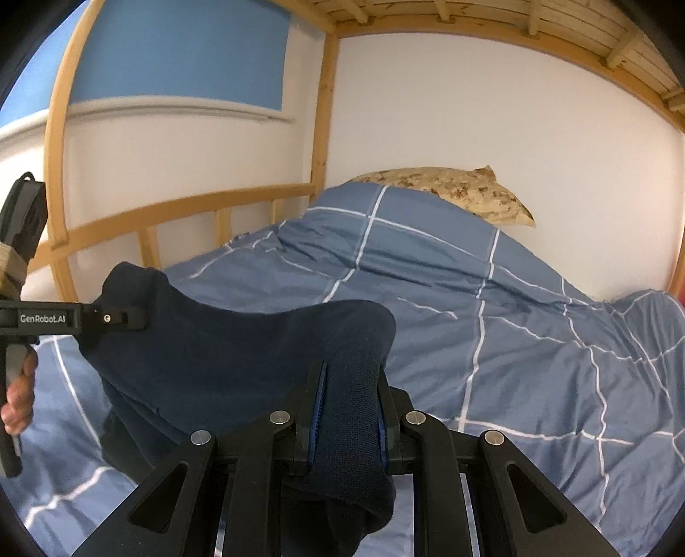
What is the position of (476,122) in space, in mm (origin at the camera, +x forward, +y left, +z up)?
(795, -522, 689)

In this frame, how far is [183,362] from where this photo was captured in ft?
0.46

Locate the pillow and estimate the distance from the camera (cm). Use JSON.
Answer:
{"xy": [463, 193], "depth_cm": 65.4}

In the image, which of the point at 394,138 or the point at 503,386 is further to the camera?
the point at 394,138

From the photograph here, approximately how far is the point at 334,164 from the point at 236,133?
510 millimetres

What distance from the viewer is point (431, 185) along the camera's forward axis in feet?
2.23

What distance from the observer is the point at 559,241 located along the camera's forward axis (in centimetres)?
78.7

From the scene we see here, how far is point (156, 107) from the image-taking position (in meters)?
0.47

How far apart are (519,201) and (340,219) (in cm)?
52.9

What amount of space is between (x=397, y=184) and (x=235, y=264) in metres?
0.49

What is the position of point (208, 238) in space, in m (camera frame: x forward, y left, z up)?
(0.803, 0.469, 0.196)

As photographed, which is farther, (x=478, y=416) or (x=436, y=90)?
(x=436, y=90)

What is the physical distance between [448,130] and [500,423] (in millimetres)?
1040

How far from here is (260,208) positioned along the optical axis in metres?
0.97

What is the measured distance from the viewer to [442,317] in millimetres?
515

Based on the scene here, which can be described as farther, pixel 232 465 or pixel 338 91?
pixel 338 91

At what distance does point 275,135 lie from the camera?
3.188ft

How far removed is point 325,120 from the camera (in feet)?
3.48
